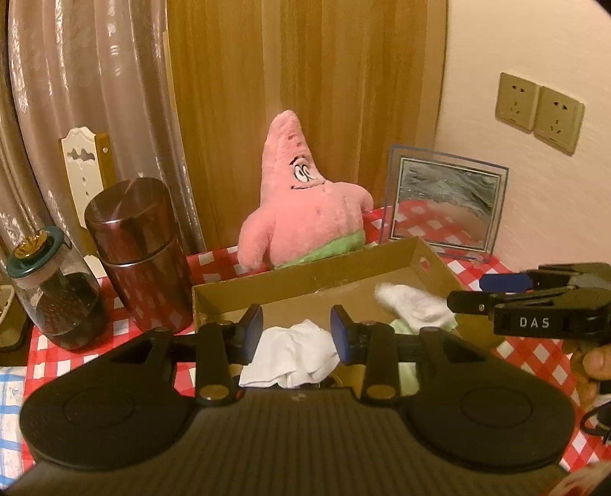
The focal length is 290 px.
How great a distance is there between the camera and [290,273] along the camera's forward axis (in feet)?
1.213

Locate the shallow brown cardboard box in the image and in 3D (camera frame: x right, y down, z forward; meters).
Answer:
(306, 281), at (0.011, 0.053, 0.386)

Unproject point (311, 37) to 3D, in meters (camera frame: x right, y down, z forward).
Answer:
(0.021, -0.300, 0.339)

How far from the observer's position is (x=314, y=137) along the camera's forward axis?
442 mm

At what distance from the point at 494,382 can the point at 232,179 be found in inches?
16.85

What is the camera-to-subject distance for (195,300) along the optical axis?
0.321 metres

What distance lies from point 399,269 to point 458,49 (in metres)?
0.445

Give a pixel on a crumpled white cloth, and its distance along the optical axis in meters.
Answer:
[294, 353], 0.285 meters

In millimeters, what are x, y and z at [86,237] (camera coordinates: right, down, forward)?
(-881, -18, 952)

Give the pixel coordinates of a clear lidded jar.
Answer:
(57,290)

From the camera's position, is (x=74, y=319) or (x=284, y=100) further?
(x=284, y=100)

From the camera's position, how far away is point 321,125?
434 mm

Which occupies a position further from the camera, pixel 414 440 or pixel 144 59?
pixel 144 59

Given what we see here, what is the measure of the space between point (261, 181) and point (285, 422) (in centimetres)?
38.4

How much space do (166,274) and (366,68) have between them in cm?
42.9

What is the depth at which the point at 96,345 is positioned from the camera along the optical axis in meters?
0.317

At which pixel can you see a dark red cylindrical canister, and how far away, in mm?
(138, 248), 271 mm

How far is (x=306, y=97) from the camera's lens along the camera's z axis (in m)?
0.397

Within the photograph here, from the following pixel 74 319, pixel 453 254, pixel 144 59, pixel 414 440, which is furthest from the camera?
pixel 144 59

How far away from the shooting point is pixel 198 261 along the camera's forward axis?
47.0 centimetres

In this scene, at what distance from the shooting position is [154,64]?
2.885ft
